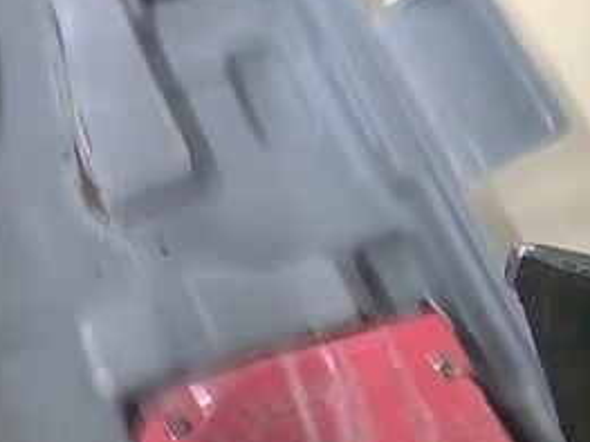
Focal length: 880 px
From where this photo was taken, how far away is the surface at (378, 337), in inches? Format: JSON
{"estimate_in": 6.0}
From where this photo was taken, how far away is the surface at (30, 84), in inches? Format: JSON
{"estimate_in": 6.9}
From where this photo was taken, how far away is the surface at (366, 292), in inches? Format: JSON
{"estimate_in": 6.6}
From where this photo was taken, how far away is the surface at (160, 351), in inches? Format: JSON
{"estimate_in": 6.1}
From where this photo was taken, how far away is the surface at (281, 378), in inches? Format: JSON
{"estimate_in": 5.7}
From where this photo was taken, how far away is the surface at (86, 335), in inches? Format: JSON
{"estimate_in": 6.1}
